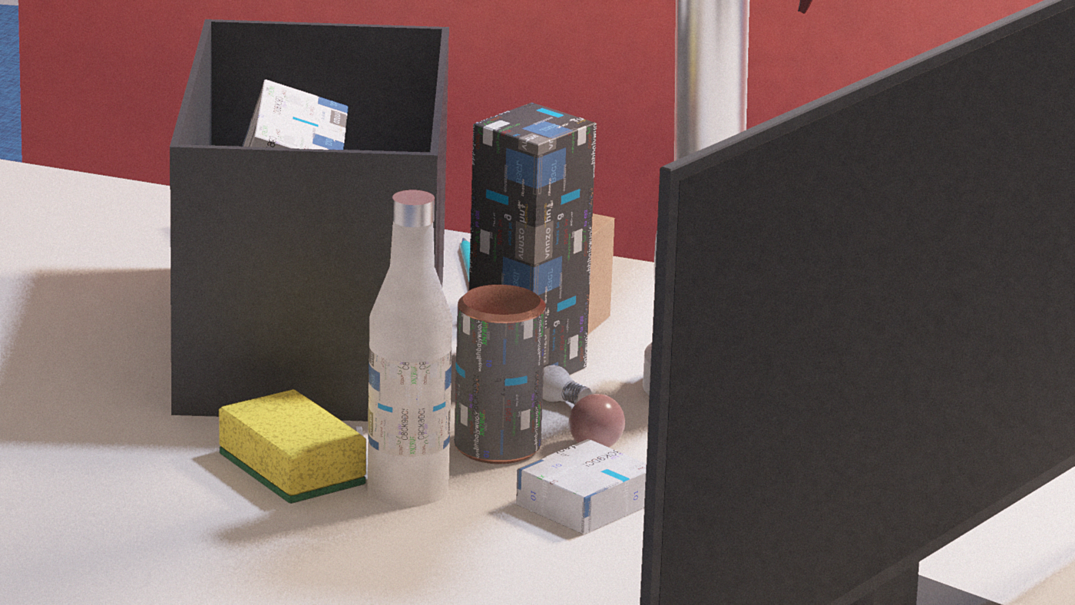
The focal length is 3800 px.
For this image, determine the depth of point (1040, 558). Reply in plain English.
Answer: The depth is 9.0 ft.
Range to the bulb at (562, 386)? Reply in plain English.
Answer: That's 9.7 ft.
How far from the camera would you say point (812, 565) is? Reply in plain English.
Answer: Estimated at 8.0 ft.
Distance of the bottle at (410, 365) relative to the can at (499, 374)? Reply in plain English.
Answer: Just about 0.3 ft.
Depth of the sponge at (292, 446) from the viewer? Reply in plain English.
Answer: It's 9.1 ft away.
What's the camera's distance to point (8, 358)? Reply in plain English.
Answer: About 9.9 ft.
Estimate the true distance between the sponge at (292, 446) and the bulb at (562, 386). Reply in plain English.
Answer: Around 0.8 ft.
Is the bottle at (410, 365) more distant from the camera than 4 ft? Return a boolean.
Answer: true
